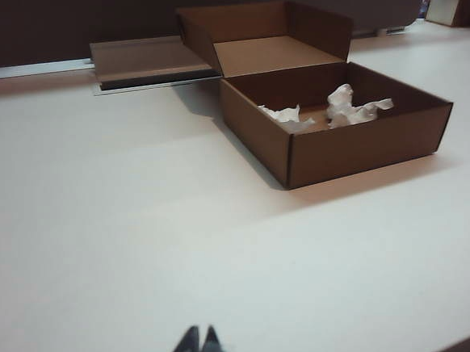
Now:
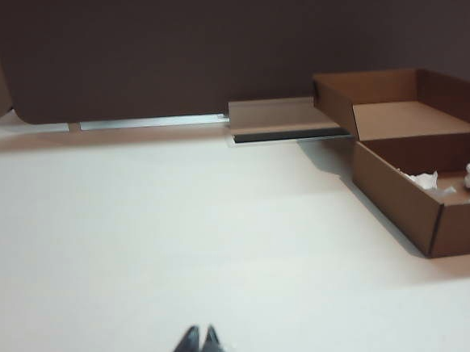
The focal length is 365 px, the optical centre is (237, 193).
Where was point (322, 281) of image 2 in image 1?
[183, 226]
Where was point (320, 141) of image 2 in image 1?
[193, 84]
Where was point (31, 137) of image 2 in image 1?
out of view
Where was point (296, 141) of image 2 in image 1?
[169, 85]
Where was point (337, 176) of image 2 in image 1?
[210, 118]
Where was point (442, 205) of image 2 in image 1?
[291, 135]
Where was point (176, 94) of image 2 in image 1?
[23, 38]
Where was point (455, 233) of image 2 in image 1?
[308, 162]
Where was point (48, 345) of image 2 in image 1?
out of view
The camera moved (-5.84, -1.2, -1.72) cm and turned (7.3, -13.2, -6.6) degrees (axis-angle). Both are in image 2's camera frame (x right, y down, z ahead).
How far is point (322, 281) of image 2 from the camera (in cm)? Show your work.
Same point in image 1: (183, 226)
Lens distortion: small
Corrected for the turn = (183, 226) rotated by (-7.3, 13.2, 6.6) degrees = (261, 272)
Shift in x = 261 - 322 = -61 px
Pixels from centre = 261 - 237 = 24 px
Depth = (focal length * move right - pixels from centre * move ahead) / shift = (365 * (-5.84) - 24 * (-1.72)) / (-61) = (-2131.6 - (-41.28)) / (-61) = -2090.32 / (-61) = 34.3 cm
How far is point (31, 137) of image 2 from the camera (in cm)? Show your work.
Same point in image 1: out of view, so can't triangulate
Depth ~ 73.7 cm
